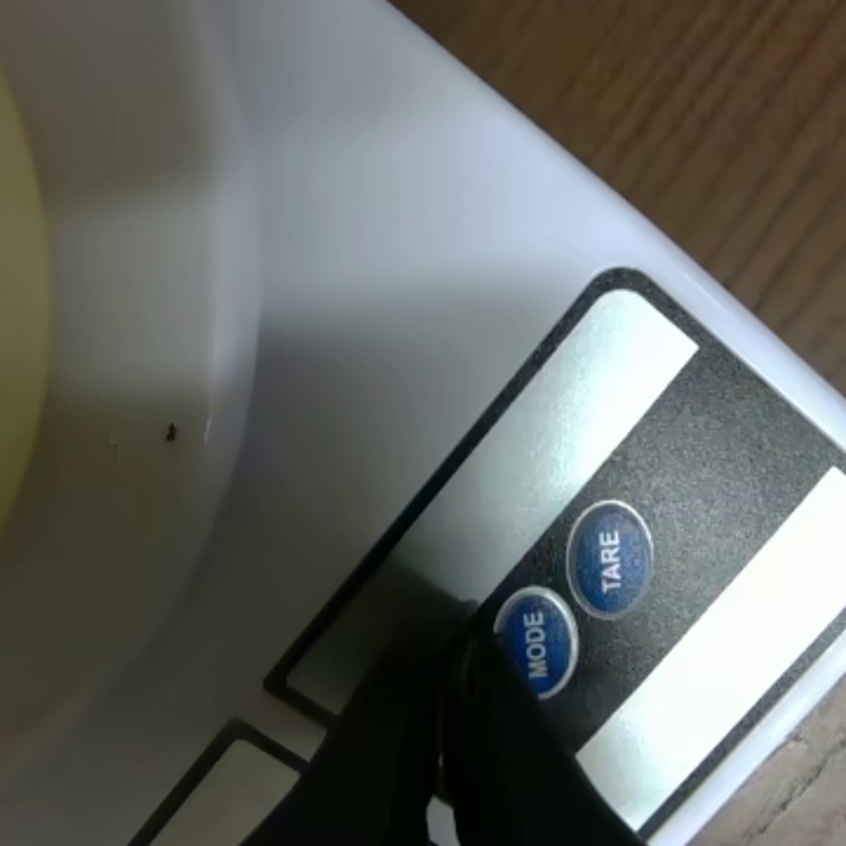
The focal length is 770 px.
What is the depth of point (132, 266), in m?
0.08
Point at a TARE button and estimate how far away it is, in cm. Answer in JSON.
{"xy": [609, 551], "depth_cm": 9.6}
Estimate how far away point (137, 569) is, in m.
0.08
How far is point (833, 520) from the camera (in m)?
0.10
